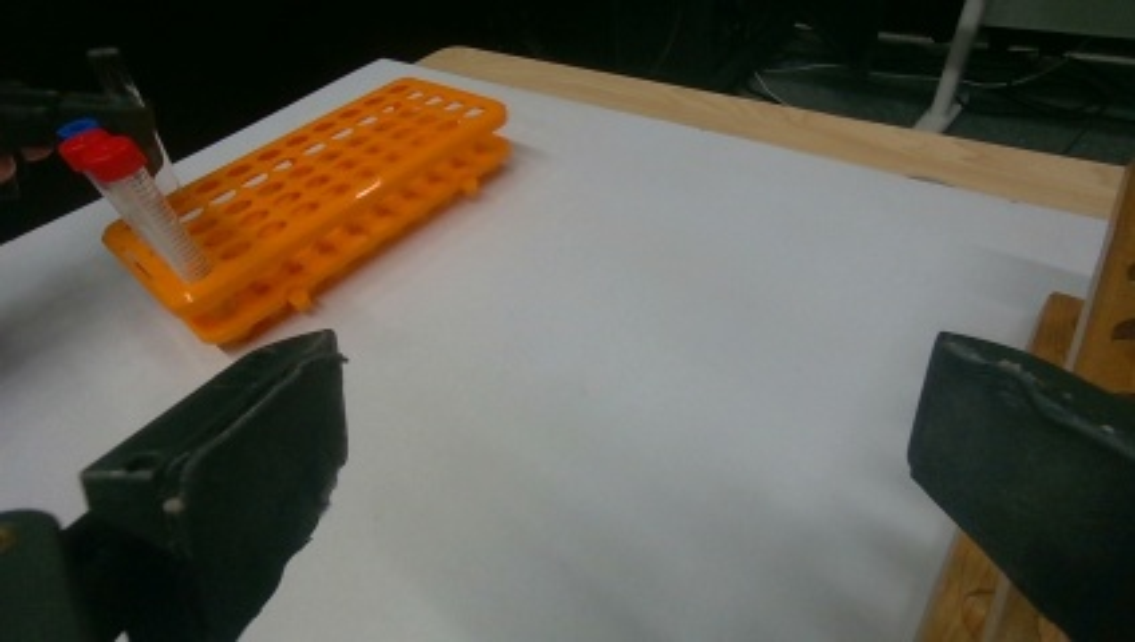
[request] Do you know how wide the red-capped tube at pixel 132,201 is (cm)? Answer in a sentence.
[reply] The true width of the red-capped tube at pixel 132,201 is 2.3 centimetres.
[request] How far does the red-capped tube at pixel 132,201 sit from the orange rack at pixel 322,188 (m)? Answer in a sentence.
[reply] The distance from the orange rack at pixel 322,188 to the red-capped tube at pixel 132,201 is 0.105 metres.
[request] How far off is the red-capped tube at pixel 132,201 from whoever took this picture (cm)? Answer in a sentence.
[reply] The red-capped tube at pixel 132,201 has a depth from the camera of 26.5 centimetres.
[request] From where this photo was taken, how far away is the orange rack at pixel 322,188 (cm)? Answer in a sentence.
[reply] The distance between the lens and the orange rack at pixel 322,188 is 35.3 centimetres.
